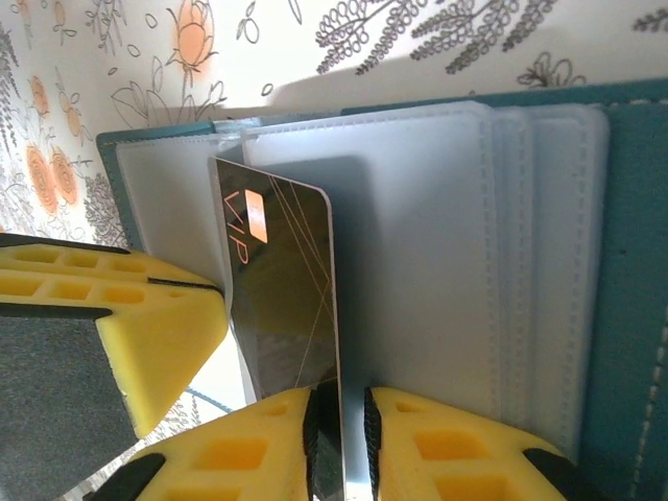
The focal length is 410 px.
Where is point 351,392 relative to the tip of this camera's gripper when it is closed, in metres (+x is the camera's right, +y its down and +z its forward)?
(0.002, -0.001, 0.005)

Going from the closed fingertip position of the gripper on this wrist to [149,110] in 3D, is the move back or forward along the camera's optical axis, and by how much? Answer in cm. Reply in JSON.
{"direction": "forward", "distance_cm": 4.0}

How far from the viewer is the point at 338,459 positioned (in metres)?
0.10

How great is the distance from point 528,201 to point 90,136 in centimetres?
17.7

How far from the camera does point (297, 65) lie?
8.8 centimetres

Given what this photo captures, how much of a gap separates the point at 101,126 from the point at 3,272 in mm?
83

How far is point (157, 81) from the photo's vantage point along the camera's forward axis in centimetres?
12.6

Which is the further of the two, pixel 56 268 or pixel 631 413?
pixel 56 268

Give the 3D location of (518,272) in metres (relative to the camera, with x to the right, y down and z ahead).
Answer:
(0.029, 0.004, 0.065)

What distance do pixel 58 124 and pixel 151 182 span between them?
3.86 inches

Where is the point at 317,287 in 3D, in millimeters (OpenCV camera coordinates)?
(-4, 8, 87)

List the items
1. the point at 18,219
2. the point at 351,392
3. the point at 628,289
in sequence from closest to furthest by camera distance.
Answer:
the point at 628,289
the point at 351,392
the point at 18,219

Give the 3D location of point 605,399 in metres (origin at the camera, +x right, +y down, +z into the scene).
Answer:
(0.042, 0.023, 0.063)

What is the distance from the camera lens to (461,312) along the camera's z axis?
74mm

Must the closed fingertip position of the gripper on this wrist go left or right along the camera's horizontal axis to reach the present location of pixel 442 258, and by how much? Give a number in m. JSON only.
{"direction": "right", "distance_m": 0.018}

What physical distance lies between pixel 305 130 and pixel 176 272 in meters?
0.07

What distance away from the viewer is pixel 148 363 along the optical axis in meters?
0.10

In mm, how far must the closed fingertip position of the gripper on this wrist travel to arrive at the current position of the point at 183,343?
48

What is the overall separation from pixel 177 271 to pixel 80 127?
0.315ft

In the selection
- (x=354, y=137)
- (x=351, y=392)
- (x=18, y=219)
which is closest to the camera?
(x=354, y=137)

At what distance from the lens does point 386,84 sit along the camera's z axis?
76 mm

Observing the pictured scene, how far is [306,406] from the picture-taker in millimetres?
79

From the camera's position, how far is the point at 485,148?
62 millimetres

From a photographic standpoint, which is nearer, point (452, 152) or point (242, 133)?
point (452, 152)

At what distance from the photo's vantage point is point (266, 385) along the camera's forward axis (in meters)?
0.12

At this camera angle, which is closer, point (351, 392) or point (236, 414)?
point (236, 414)
